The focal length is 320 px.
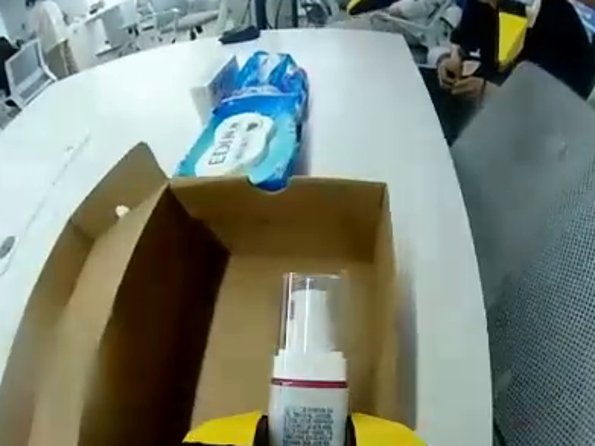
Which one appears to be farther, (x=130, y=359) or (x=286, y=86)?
(x=286, y=86)

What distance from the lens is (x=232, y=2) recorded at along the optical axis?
68.29 inches

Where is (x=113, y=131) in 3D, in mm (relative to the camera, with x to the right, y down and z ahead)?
(-309, -164, 465)

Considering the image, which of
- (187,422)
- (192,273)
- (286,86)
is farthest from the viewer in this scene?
(286,86)

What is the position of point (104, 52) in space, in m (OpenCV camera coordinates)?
(-2.456, -2.290, 3.157)

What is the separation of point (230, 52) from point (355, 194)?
587 millimetres

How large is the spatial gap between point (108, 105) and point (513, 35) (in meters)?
0.664

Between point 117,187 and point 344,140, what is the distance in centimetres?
25.9

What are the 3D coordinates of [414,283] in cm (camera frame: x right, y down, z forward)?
(9.8, 4.9, 25.3)

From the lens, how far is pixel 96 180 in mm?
385

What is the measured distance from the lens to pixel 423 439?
173 millimetres

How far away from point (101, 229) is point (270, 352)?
0.203 metres

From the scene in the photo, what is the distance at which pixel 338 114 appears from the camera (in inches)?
16.52

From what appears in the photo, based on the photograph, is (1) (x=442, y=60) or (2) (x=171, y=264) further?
(1) (x=442, y=60)

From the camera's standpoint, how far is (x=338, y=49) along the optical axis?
0.595 metres

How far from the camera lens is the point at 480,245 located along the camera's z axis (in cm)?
30.6

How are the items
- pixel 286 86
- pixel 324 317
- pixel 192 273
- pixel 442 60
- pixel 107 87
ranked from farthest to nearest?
pixel 442 60
pixel 107 87
pixel 286 86
pixel 192 273
pixel 324 317

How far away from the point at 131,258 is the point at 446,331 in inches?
9.23

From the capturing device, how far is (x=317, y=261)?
270 mm

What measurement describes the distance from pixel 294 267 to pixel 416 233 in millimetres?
118

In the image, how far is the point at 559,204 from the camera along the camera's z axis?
225 millimetres

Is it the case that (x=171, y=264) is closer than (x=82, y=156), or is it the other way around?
(x=171, y=264)

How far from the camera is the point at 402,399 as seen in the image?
0.637 ft
